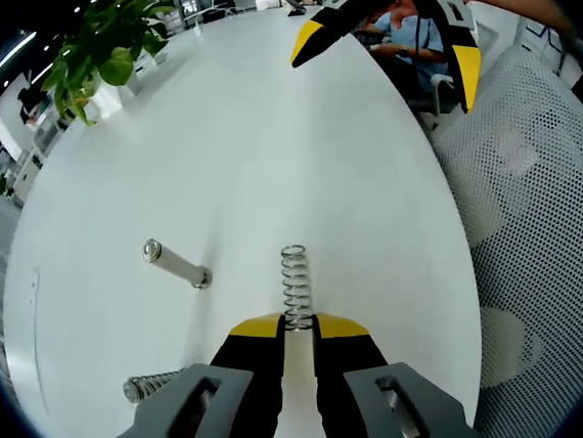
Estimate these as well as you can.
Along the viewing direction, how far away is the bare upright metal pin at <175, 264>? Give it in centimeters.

About 10.3 centimetres

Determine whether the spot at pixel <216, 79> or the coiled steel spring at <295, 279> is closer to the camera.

The coiled steel spring at <295, 279>

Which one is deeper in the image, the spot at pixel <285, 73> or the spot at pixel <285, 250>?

The spot at pixel <285, 73>

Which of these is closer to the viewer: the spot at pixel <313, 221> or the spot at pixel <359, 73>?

The spot at pixel <313, 221>

